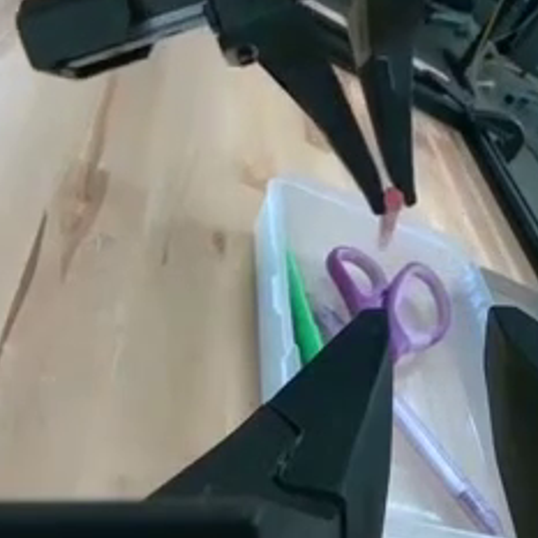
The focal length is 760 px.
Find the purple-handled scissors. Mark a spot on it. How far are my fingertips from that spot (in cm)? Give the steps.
Where the fingertips would meet: at (455, 352), depth: about 10.9 cm
Purple-handled scissors: at (345, 259), depth: about 41.5 cm
Forward = object depth - fingertip depth = 41.5 - 10.9 = 30.6 cm
Right of the fingertips: about -3.1 cm
Down from the fingertips: about 0.1 cm
Total distance = sqrt(forward^2 + right^2 + down^2) = sqrt(30.6^2 + (-3.1)^2 + 0.1^2) = 30.8 cm
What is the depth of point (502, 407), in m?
0.101
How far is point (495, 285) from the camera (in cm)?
47.2
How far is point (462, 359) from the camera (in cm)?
40.3
